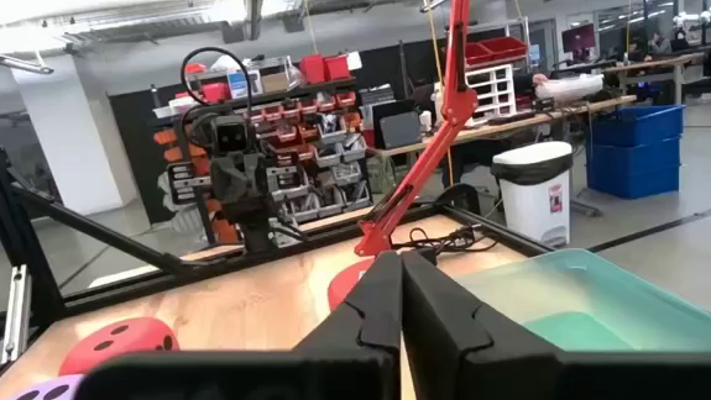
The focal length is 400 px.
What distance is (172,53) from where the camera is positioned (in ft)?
15.22

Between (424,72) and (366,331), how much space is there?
502.9 centimetres

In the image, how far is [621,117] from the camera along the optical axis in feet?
9.01

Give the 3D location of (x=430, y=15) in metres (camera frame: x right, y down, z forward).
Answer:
(0.914, -2.238, 4.806)

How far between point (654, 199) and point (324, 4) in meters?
3.87

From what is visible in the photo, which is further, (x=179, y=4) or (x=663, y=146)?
(x=179, y=4)

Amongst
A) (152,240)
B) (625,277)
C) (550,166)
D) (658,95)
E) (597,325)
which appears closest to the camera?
(625,277)

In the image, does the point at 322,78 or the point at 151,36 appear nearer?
the point at 322,78

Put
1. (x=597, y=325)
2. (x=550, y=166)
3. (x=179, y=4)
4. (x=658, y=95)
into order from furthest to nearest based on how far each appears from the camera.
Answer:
(x=658, y=95) → (x=179, y=4) → (x=550, y=166) → (x=597, y=325)

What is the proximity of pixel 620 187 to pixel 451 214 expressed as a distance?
8.970 feet

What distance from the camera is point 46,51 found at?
4.41m

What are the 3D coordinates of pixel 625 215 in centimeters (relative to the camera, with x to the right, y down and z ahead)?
(176.1, 10.1, 257.1)

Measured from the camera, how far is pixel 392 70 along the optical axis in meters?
4.66

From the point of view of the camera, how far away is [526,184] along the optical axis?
2.17 meters

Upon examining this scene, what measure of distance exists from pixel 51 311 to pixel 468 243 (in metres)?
0.69

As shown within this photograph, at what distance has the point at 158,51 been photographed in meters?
4.62

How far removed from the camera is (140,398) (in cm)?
3.6

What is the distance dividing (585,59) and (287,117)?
4.30m

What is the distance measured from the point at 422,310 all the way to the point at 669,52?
20.546 ft

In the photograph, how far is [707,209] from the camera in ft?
7.86

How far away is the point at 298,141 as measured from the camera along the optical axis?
7.482 ft

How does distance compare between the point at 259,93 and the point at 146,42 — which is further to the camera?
the point at 146,42

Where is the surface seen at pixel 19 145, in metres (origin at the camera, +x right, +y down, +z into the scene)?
(-3.808, -0.622, 4.526)
